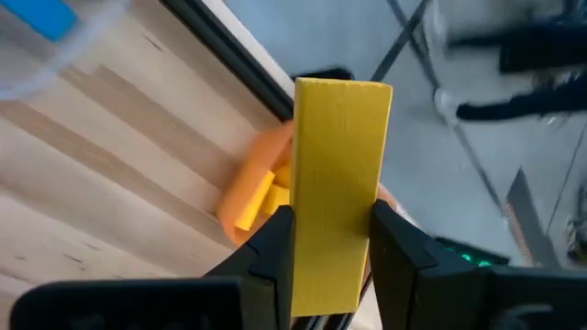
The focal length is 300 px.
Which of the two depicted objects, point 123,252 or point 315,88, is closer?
point 315,88

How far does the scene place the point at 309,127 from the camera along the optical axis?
0.293ft

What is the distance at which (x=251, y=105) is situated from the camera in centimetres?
31.0

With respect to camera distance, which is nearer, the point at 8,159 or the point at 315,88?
the point at 315,88

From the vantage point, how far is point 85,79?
0.740ft

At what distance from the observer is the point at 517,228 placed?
353.5 cm

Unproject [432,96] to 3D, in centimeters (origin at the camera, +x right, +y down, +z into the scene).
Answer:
(99.3, -51.5, 221.0)

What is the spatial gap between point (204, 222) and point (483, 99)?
305.5 cm

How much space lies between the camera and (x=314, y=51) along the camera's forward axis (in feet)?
4.978

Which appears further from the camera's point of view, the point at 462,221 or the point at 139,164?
the point at 462,221

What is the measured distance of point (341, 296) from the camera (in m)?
0.109

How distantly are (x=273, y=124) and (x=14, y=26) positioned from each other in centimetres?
21.4

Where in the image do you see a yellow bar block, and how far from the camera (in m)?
[339,174], 0.094 m

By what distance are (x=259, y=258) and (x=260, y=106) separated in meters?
0.265

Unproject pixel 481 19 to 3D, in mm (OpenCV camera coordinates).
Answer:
(1560, -1248, 2517)

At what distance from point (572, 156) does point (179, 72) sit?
6084 mm

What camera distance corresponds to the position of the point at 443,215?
2.476 metres

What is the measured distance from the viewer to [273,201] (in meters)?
0.304
